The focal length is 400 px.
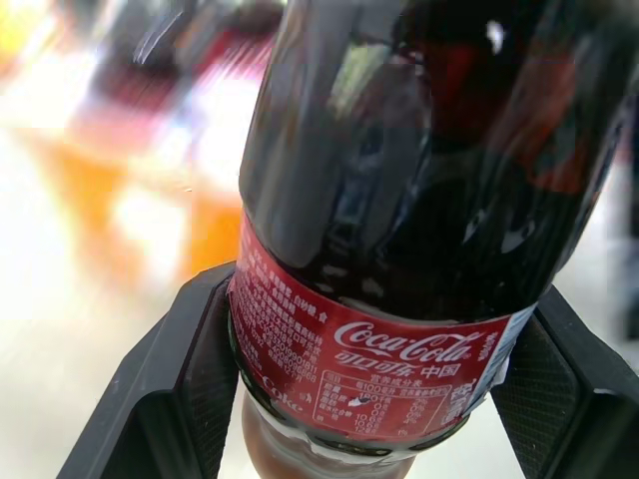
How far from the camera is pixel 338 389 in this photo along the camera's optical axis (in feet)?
0.20

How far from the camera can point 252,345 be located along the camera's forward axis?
0.218 ft

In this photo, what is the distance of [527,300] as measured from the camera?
0.184 ft

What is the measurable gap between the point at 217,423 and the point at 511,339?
51 millimetres

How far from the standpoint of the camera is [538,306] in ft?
0.23

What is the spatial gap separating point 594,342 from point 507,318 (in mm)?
20

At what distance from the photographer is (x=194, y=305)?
0.07m

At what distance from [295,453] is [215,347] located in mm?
28

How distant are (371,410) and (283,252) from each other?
2.8 centimetres

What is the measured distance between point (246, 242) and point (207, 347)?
1.9 cm

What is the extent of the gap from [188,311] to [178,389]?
0.051 feet

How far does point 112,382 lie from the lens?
61 millimetres

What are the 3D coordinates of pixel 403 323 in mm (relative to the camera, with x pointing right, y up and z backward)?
(11, -11, -53)

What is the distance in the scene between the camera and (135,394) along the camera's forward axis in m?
0.06

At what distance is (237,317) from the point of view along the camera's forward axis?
70mm

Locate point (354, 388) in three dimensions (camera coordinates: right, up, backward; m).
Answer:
(0.005, -0.022, -0.059)

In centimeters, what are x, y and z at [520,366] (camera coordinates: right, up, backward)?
(3.7, -2.3, -7.1)

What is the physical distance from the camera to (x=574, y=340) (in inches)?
2.52
